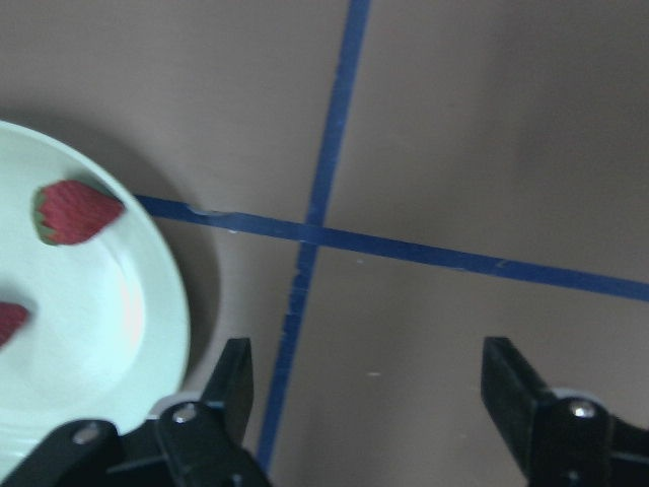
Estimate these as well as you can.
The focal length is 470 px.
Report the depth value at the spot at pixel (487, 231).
The camera sees the spot at pixel (487, 231) at a depth of 24.1 centimeters.
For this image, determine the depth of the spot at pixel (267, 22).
Seen from the camera, the spot at pixel (267, 22) lies at a depth of 21.6 centimeters.
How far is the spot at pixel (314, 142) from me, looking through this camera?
The spot at pixel (314, 142) sits 23.0 centimeters from the camera.
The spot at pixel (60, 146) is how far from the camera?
From the lens, the spot at pixel (60, 146) is about 20.6 centimeters away.
